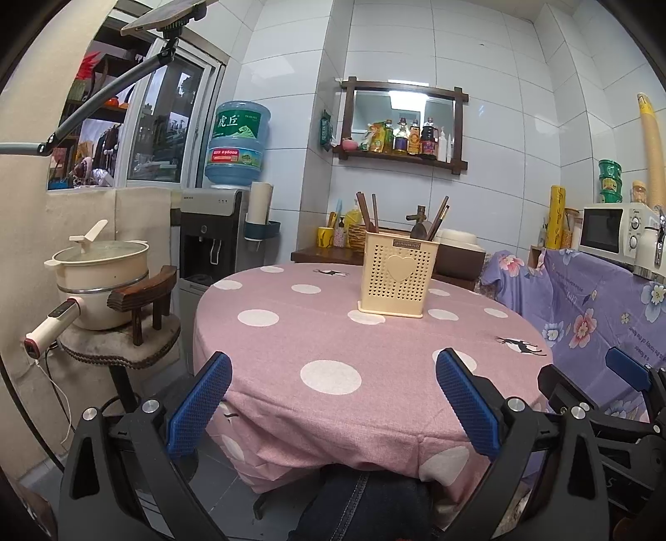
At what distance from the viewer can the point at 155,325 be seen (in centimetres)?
49.3

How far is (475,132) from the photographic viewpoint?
1151mm

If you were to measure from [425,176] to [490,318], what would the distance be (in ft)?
3.430

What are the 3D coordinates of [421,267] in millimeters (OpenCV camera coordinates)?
(166, -21, 465)

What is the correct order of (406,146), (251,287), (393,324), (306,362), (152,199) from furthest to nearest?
1. (406,146)
2. (152,199)
3. (251,287)
4. (393,324)
5. (306,362)

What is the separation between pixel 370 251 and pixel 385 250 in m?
0.027

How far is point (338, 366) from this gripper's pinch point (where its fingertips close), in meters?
0.187

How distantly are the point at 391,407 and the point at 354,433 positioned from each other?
0.052 m

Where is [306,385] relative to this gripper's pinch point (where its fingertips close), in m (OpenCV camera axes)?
(-0.029, 0.080, 0.128)

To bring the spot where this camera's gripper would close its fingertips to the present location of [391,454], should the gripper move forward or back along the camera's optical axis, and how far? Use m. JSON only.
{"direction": "forward", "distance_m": 0.064}

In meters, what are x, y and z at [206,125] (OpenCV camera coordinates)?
(-0.635, -0.764, 0.990)

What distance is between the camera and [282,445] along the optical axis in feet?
0.773

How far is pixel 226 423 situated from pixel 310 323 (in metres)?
0.216

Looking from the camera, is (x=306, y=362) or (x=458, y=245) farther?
(x=458, y=245)

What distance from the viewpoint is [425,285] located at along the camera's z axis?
1.557ft

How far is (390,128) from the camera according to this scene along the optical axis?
1226mm

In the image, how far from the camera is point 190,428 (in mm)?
67

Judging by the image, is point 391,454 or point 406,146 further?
point 406,146

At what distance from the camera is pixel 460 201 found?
1278mm

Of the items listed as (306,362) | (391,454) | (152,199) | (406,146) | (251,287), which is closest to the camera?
(391,454)

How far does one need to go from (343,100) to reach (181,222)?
3.845 ft

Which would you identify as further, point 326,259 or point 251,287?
point 326,259

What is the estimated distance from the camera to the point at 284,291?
1.850 ft

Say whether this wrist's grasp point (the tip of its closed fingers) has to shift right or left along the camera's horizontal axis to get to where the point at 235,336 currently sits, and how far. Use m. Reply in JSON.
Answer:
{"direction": "left", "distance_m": 0.140}

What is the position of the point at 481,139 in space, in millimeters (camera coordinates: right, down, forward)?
(868, -819, 1151)

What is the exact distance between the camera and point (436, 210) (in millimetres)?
1327

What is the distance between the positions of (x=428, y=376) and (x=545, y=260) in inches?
48.52
